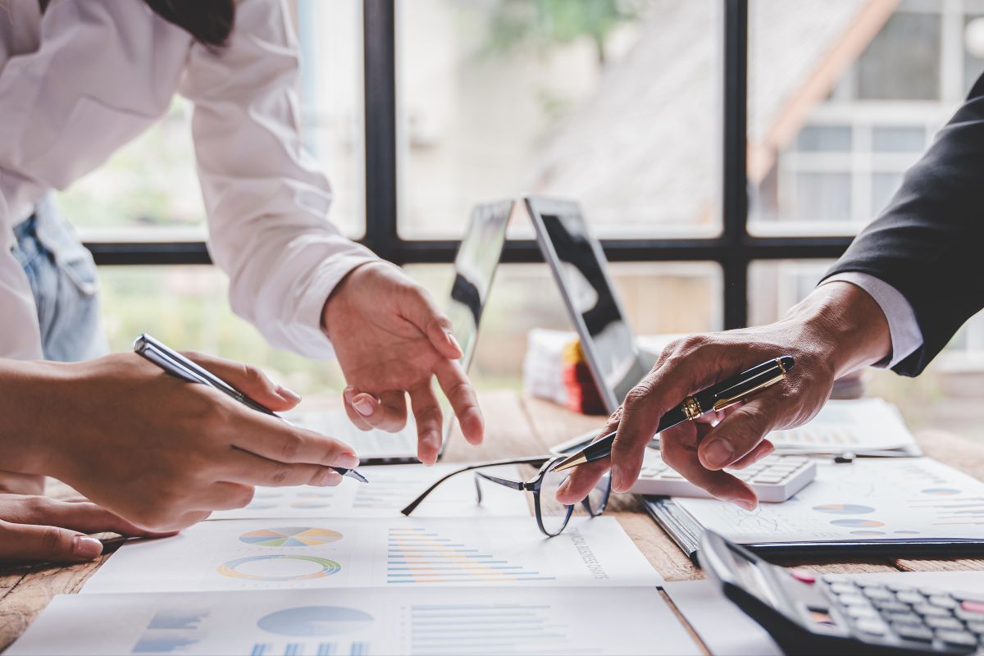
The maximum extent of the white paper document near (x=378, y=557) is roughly 28 centimeters.
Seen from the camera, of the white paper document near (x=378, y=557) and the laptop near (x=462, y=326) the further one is the laptop.
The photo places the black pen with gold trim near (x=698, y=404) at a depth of 63 centimeters.
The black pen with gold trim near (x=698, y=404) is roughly 1 centimeter across.
